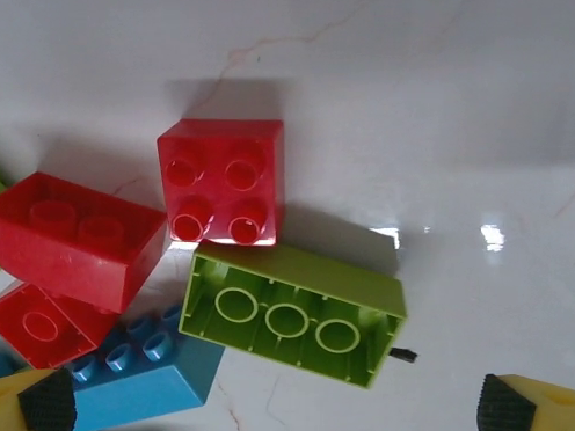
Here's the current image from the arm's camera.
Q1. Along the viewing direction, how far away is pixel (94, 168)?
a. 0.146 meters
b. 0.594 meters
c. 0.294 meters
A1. a.

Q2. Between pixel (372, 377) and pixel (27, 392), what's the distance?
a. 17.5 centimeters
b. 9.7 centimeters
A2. b.

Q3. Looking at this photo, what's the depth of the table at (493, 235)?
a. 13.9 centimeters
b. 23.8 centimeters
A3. a.

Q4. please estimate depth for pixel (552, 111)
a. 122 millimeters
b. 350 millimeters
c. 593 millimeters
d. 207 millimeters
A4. a.

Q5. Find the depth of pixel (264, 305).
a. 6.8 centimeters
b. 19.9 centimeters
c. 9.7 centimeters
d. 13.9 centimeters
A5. d.

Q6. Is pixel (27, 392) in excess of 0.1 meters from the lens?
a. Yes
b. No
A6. b.

